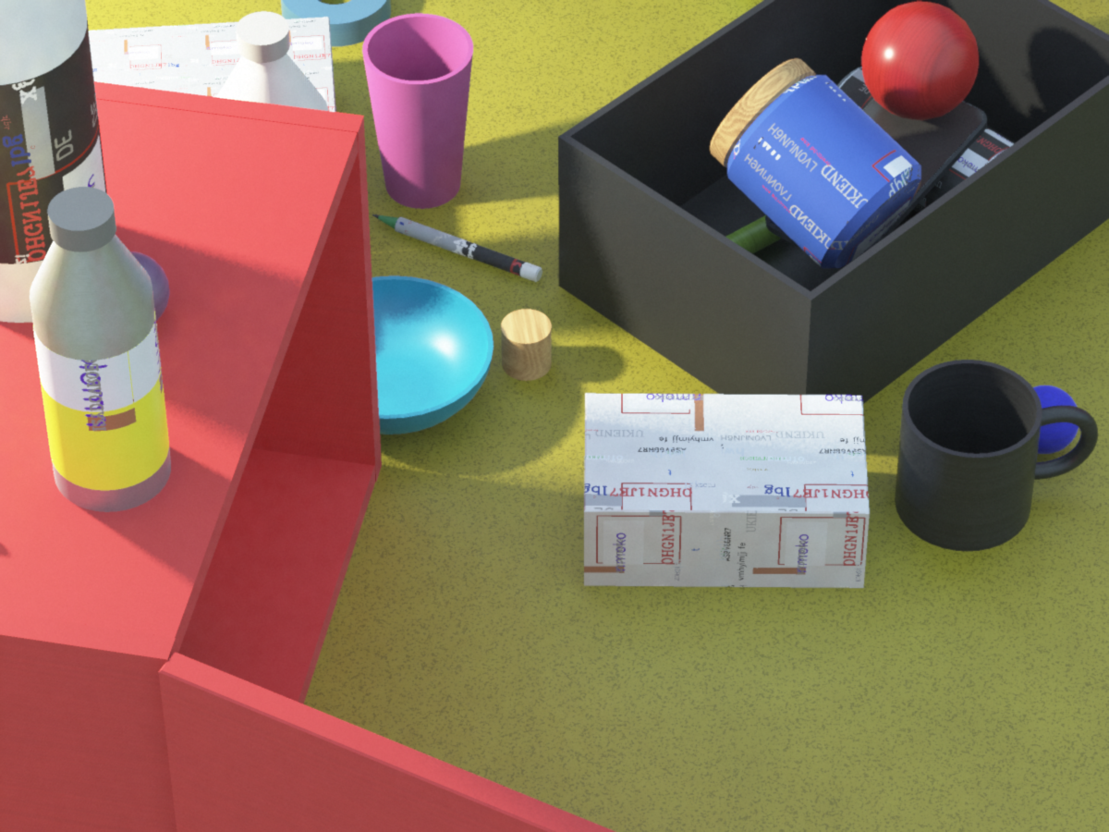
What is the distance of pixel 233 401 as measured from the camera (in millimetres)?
1896

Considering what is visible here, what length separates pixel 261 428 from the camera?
221.4 centimetres

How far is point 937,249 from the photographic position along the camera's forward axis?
2239 millimetres

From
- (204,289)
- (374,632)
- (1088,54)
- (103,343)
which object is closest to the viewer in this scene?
(103,343)

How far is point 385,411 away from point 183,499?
423 mm

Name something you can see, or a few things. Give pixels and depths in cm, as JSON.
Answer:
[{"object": "box", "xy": [725, 491], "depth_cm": 213.4}, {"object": "pen", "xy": [463, 247], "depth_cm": 235.7}]

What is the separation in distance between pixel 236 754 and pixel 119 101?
0.432 meters

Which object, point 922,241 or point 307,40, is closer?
point 922,241

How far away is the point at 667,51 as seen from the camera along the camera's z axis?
2502mm

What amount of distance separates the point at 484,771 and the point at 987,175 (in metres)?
0.470

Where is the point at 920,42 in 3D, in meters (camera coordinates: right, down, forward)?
(0.218, -0.222, 2.286)

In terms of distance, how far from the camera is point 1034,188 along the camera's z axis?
7.512 ft

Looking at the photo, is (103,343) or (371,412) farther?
(371,412)

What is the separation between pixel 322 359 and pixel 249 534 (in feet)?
0.358

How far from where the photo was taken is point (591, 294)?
7.619 ft

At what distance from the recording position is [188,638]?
6.966ft

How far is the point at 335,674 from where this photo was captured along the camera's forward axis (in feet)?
6.962

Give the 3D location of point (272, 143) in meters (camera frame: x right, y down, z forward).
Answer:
(-0.149, -0.144, 2.033)
